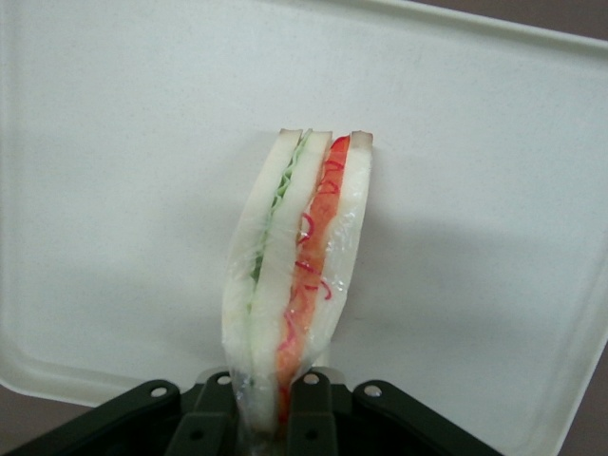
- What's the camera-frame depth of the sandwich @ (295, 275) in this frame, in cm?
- Its depth is about 13.0 centimeters.
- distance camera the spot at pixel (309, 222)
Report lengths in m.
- Close to 0.141 meters.
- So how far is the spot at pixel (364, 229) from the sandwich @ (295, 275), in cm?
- Around 9.4 centimeters, point to point.
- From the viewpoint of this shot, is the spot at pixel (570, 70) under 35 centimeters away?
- yep
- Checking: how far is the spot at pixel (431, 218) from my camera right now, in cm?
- 21.2 centimeters from the camera.
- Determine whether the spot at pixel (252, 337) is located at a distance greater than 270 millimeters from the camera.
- nope
